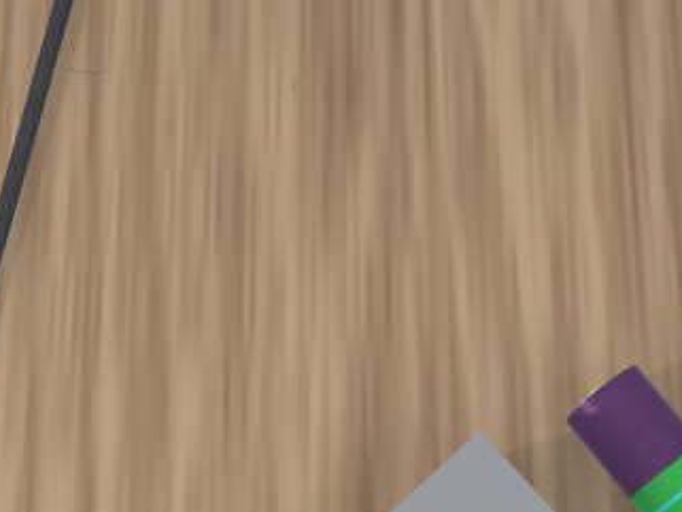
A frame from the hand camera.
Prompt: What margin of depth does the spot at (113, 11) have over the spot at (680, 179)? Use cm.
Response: The spot at (113, 11) sits 4.6 centimetres further back.

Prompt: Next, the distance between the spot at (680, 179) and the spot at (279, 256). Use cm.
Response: They're about 9.1 centimetres apart.

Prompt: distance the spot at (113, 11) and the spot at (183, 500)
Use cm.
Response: Roughly 12.3 centimetres.

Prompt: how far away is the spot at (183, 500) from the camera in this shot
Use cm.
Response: 21.9 centimetres or so.

